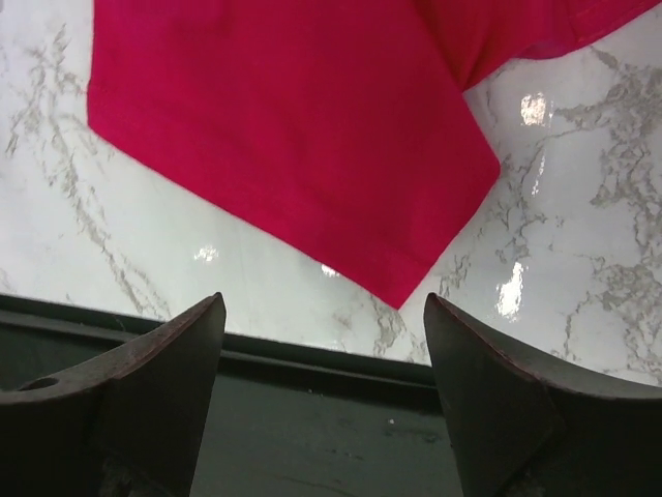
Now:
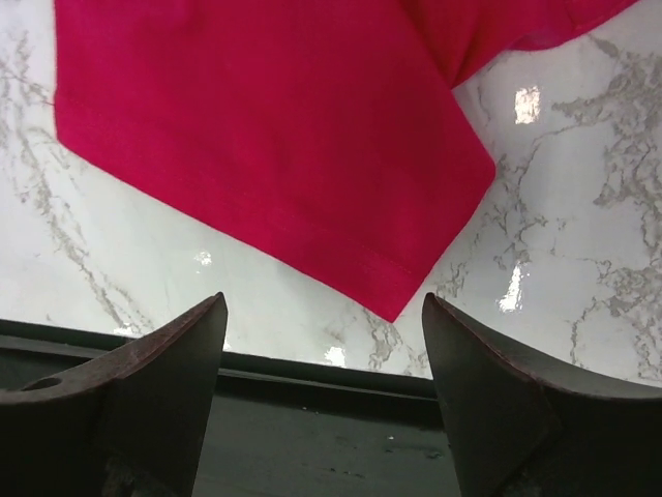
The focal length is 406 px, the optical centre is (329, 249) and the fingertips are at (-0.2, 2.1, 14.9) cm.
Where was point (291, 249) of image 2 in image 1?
[305, 237]
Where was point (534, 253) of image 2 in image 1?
[533, 248]
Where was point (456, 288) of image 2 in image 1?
[459, 279]
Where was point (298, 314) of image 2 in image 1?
[308, 299]
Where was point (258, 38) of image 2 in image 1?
[282, 39]
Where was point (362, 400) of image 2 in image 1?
[365, 384]
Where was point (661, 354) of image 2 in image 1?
[648, 347]
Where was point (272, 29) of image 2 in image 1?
[296, 31]
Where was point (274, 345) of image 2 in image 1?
[283, 329]
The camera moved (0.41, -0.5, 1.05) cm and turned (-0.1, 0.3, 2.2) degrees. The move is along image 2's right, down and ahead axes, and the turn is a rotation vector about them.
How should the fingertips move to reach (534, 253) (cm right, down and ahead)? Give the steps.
Match in image 1: (533, 248)
Lens distortion: small
Without the rotation = (533, 248) rotated by (0.1, -0.3, -2.2) degrees = (530, 240)
Disparity in y = 240 - 253 = -13 px
Pixels from centre = 240 - 249 = -9 px
Depth = (focal length * move down - pixels from centre * move ahead) / disparity = (406 * (-0.5) - (-9) * 1.05) / (-13) = (-203 - (-9.45)) / (-13) = -193.55 / (-13) = 14.9 cm
Right of the camera = (x - centre x) * depth / focal length = (534 - 329) * 14.9 / 406 = 7.5 cm
Down from the camera = (y - centre y) * depth / focal length = (253 - 249) * 14.9 / 406 = 0.1 cm
From the fingertips = (right, down, depth) - fingertips = (7.5, 0.1, 14.9) - (-0.2, 2.1, 14.9) = (7.7, -2.0, 0.0) cm
Between the fingers? no
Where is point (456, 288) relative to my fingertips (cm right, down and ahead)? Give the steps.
Match in image 1: (459, 279)
Lens distortion: small
Without the rotation = (459, 279) rotated by (0.1, -0.3, -2.2) degrees = (458, 273)
Disparity in y = 273 - 288 = -15 px
Pixels from centre = 273 - 249 = 24 px
Depth = (focal length * move down - pixels from centre * move ahead) / disparity = (406 * (-0.5) - 24 * 1.05) / (-15) = (-203 - 25.2) / (-15) = -228.2 / (-15) = 15.2 cm
Right of the camera = (x - centre x) * depth / focal length = (456 - 329) * 15.2 / 406 = 4.8 cm
Down from the camera = (y - centre y) * depth / focal length = (288 - 249) * 15.2 / 406 = 1.5 cm
From the fingertips = (right, down, depth) - fingertips = (4.8, 1.5, 15.2) - (-0.2, 2.1, 14.9) = (5.0, -0.6, 0.3) cm
Between the fingers? maybe
